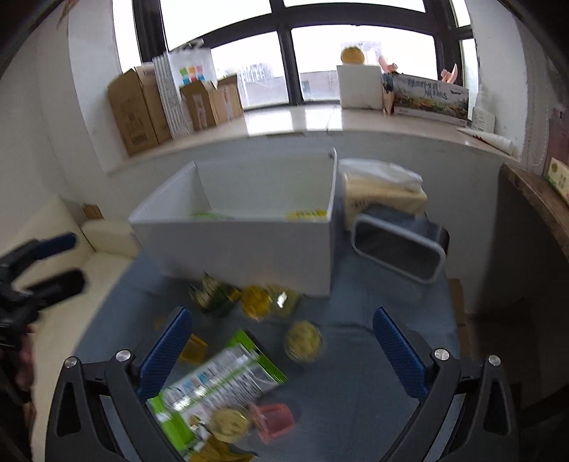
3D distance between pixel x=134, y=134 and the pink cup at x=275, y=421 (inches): 41.1
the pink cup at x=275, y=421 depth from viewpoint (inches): 5.7
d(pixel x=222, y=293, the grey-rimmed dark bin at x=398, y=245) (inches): 9.2
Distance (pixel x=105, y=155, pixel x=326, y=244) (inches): 39.3
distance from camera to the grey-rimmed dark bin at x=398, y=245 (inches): 9.8
